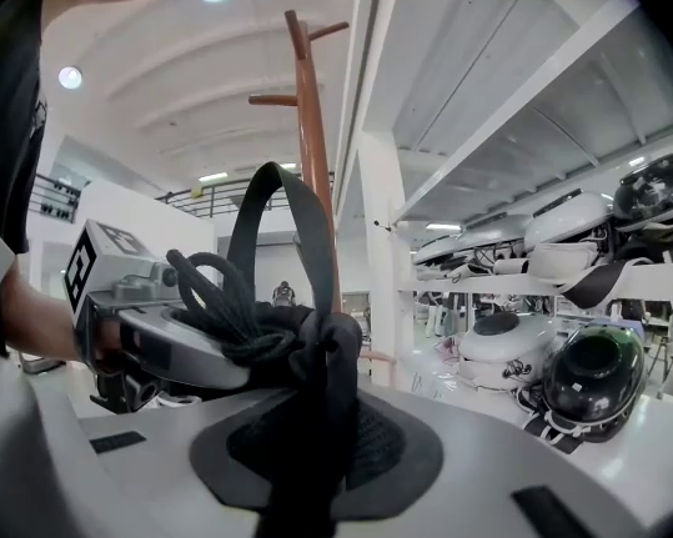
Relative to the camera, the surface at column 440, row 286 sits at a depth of 0.7 meters.
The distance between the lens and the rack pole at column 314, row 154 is 0.2 meters.
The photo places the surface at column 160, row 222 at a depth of 2.0 meters.
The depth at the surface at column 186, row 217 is 2.2 meters.
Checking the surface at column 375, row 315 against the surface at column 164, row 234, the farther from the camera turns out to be the surface at column 164, row 234.
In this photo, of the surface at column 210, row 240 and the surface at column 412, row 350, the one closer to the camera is the surface at column 412, row 350.
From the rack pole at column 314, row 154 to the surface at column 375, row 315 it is 1.3 meters.
